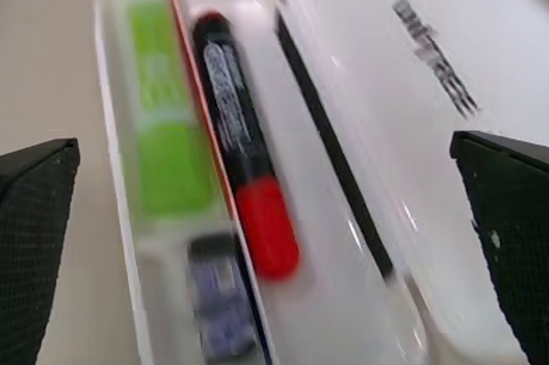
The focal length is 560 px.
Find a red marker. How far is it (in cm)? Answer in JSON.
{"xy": [273, 242], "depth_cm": 19.3}
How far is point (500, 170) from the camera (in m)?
0.087
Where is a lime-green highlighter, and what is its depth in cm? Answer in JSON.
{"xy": [179, 184], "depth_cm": 21.5}
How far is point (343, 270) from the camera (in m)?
0.204
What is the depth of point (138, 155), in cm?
22.4
